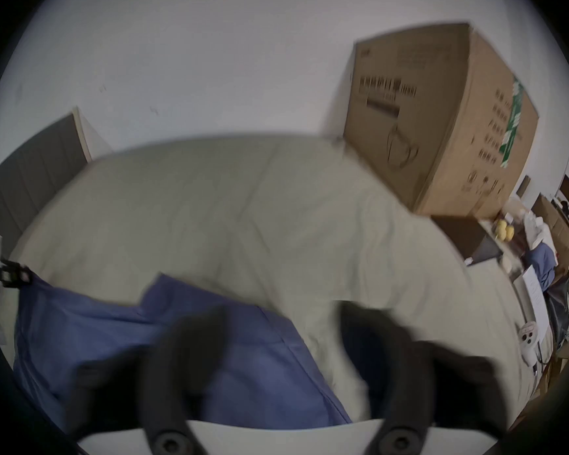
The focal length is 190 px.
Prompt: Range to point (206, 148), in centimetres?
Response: 59.0

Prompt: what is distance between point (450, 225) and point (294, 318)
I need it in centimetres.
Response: 46.3

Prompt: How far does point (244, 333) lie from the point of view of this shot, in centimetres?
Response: 18.5

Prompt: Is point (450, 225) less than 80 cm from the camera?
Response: Yes

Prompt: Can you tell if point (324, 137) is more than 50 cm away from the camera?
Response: Yes

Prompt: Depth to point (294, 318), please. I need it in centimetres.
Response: 20.6

